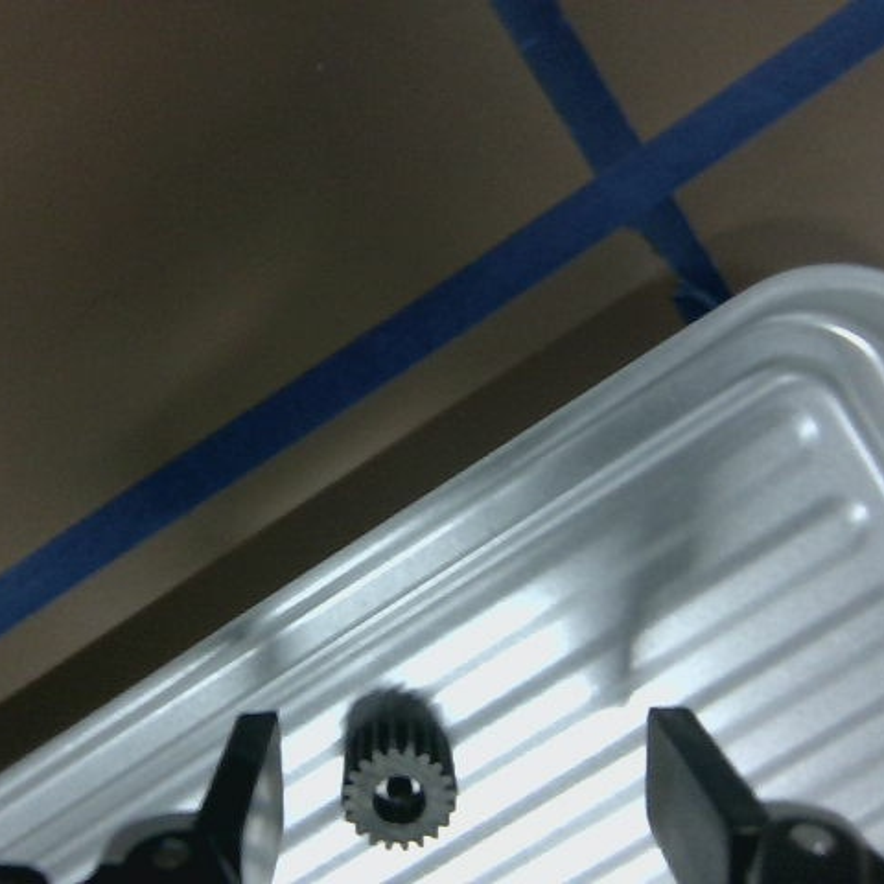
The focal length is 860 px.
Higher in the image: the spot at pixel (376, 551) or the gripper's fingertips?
The spot at pixel (376, 551).
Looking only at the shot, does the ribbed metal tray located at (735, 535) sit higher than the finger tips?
Yes.
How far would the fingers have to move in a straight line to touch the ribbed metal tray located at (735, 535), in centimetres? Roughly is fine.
Roughly 7 centimetres.
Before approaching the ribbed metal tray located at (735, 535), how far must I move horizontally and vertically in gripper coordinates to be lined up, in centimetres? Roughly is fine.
5 centimetres right and 4 centimetres up.
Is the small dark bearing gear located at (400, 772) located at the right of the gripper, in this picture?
No.
